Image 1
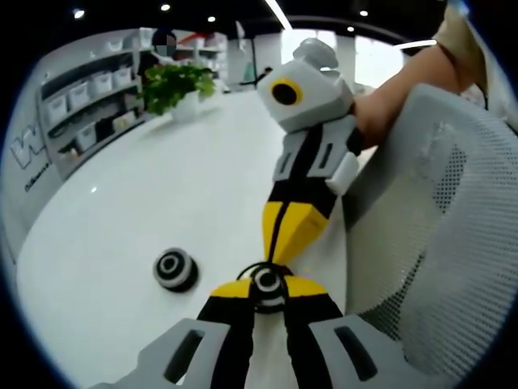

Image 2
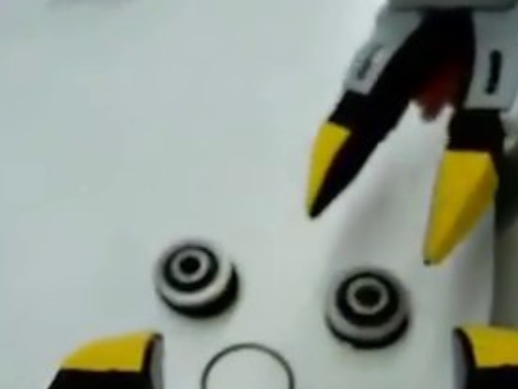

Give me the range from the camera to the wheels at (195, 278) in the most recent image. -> Approximately 20.4 cm.
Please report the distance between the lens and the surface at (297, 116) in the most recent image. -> Around 32.2 cm.
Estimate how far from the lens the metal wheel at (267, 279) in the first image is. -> Around 12.4 cm.
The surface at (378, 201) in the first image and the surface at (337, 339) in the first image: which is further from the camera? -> The surface at (378, 201) in the first image is further away.
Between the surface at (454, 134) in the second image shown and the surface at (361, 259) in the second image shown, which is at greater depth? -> The surface at (361, 259) in the second image shown is deeper.
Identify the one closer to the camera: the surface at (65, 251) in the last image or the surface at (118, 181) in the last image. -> Looks like the surface at (65, 251) in the last image.
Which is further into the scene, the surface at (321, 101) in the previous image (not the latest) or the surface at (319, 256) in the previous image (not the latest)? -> The surface at (319, 256) in the previous image (not the latest) is the more distant one.
